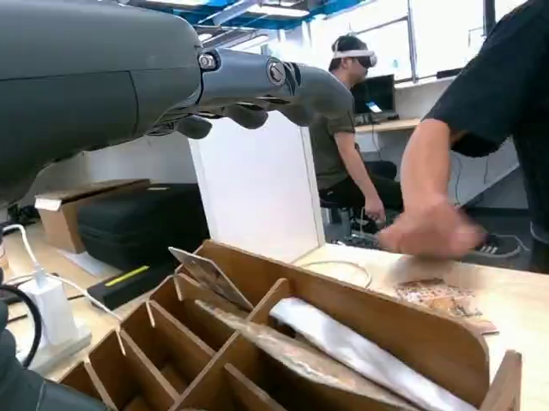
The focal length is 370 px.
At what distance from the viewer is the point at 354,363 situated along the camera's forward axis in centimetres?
15.4

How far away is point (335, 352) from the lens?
160 mm

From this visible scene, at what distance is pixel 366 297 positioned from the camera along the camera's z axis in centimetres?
16.1

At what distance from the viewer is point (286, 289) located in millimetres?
194

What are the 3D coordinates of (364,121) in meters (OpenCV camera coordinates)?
(0.605, -0.568, 2.508)

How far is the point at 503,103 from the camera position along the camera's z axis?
0.496m

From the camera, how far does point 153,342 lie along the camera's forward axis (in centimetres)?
25.9

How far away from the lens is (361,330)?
0.168m

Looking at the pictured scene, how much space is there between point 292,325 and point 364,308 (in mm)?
36

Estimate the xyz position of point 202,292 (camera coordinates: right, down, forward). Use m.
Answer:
(-0.046, 0.056, 0.232)

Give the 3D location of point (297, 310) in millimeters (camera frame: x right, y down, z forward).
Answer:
(11, 52, 180)

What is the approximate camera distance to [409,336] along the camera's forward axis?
0.494ft

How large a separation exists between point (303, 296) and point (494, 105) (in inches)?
17.62

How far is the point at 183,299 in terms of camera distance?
0.851ft
